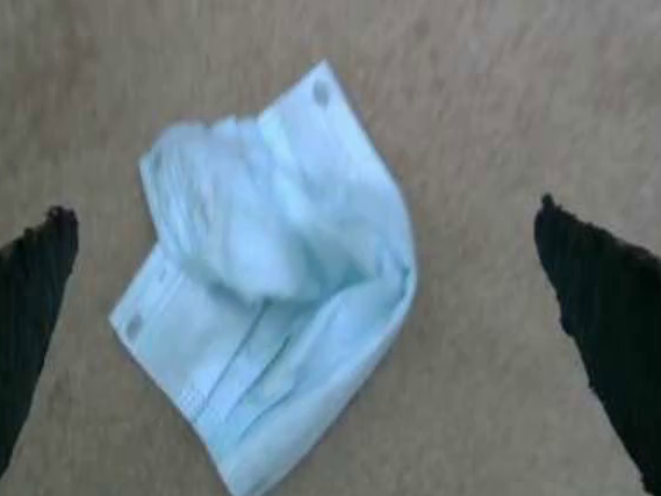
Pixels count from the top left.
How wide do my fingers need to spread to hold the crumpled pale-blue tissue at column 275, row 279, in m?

0.105 metres.

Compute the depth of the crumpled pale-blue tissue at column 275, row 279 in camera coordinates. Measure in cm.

19.3 centimetres.

